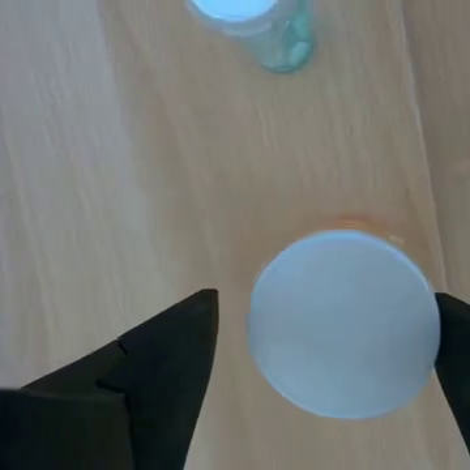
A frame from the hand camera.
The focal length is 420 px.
Could the fingertips reach the small teal bottle near <260, 26> by traveling at most 6 centimeters in a straight line? Yes or no?
no
If the white cap near <344, 324> were picked up and set down at the small teal bottle near <260, 26>, which way would it have moved across the image: left or right?
left
Toward the small teal bottle near <260, 26> in the image: is the white cap near <344, 324> moved up or down?
up
